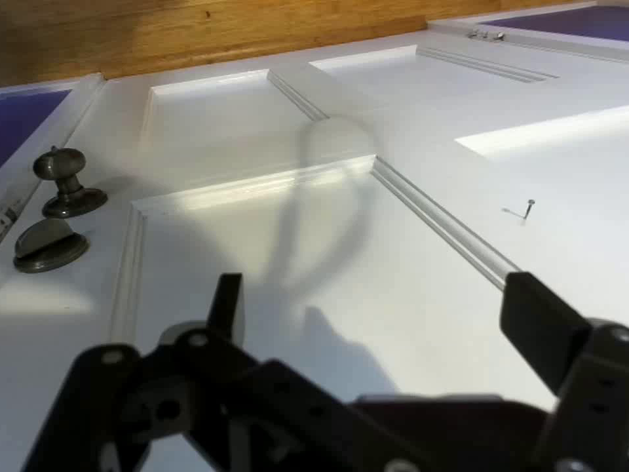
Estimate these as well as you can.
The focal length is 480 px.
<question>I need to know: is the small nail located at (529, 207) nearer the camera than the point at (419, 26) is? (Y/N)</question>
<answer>Y.</answer>
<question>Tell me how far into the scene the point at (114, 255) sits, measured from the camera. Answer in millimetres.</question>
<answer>Approximately 416 millimeters.</answer>
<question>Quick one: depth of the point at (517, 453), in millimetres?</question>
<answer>Approximately 85 millimeters.</answer>
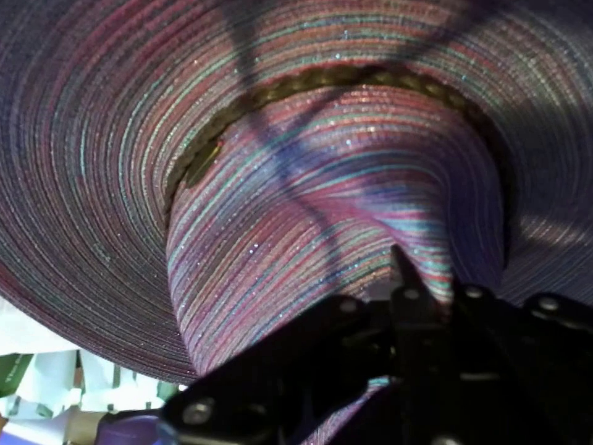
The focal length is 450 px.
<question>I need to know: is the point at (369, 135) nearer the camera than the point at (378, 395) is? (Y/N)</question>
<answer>N.</answer>
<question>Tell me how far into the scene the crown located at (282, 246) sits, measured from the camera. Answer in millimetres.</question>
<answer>Approximately 150 millimeters.</answer>
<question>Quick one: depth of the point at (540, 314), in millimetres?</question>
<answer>Approximately 112 millimeters.</answer>
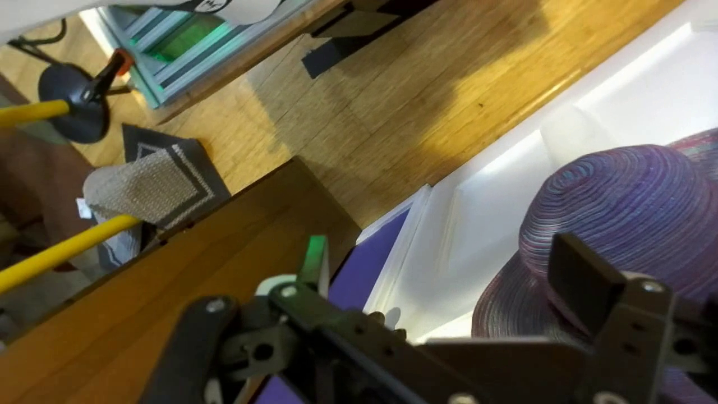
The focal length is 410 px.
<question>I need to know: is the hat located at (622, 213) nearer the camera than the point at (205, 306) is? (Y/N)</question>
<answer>N.</answer>
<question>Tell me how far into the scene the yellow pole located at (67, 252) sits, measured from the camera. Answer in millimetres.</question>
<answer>Approximately 1467 millimeters.</answer>
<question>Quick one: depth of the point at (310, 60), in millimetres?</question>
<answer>Approximately 1411 millimeters.</answer>
